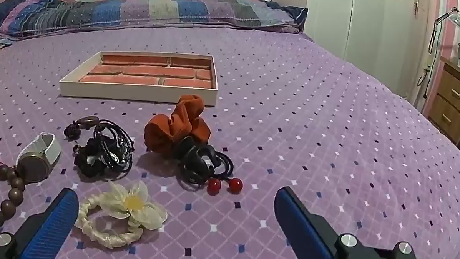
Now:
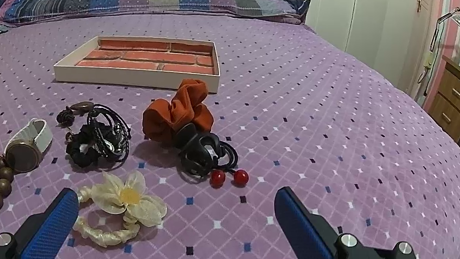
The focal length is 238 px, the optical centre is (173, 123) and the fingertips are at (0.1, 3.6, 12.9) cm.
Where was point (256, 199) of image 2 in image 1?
[250, 205]
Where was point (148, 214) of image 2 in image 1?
[150, 219]
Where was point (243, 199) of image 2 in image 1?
[237, 204]
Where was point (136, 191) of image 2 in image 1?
[140, 198]
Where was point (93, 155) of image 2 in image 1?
[100, 166]
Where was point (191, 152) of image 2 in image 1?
[190, 163]
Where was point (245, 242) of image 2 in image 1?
[239, 244]
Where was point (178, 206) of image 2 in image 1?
[177, 212]
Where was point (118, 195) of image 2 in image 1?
[123, 202]
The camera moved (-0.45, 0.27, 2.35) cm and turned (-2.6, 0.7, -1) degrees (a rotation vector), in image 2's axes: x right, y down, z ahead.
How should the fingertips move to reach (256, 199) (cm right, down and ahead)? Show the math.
In image 1: (250, 205)
Lens distortion: noticeable, but triangulation still works here
Corrected for the turn = (250, 205) rotated by (2.6, -0.7, 1) degrees = (244, 194)
Parallax in x = 244 - 256 = -12 px
Pixels from centre = 244 - 173 = 71 px
Depth = (focal length * move right - pixels from centre * move ahead) / parallax = (238 * (-0.45) - 71 * 2.35) / (-12) = (-107.1 - 166.85) / (-12) = -273.95 / (-12) = 22.8 cm
Right of the camera ~ 8.6 cm
Down from the camera ~ 7.9 cm
Offset = (right, down, depth) - fingertips = (8.6, 7.9, 22.8) - (0.1, 3.6, 12.9) = (8.5, 4.3, 9.9) cm
If I closed now, would that point be between the fingertips? no
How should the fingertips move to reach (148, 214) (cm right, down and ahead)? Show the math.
In image 1: (150, 219)
Lens distortion: small
Corrected for the turn = (150, 219) rotated by (2.6, -0.7, 1) degrees = (146, 206)
Parallax in y = 206 - 214 = -8 px, too small to triangulate
Depth by eye ~ 19.5 cm
Right of the camera ~ -2.2 cm
Down from the camera ~ 7.8 cm
Offset = (right, down, depth) - fingertips = (-2.2, 7.8, 19.5) - (0.1, 3.6, 12.9) = (-2.3, 4.2, 6.6) cm
If I closed now, would that point be between the fingertips? no
